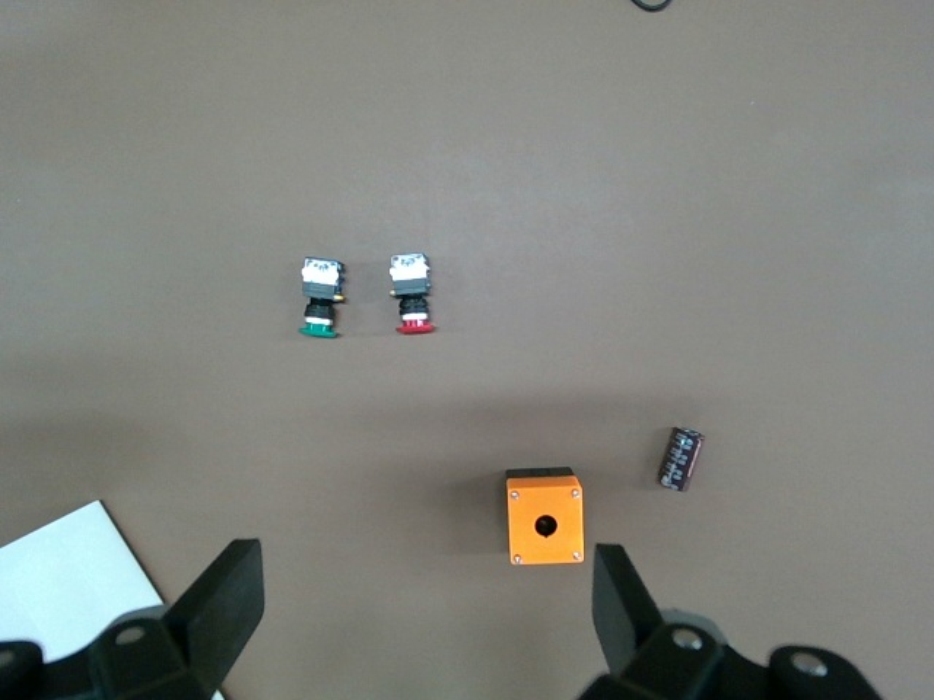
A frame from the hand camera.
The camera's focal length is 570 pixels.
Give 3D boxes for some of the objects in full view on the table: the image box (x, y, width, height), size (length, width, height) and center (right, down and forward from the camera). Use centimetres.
- black cylindrical capacitor: [658, 427, 47, 64], [6.3, 2.6, 2.9], [22.2, 11.3, 58.8] cm

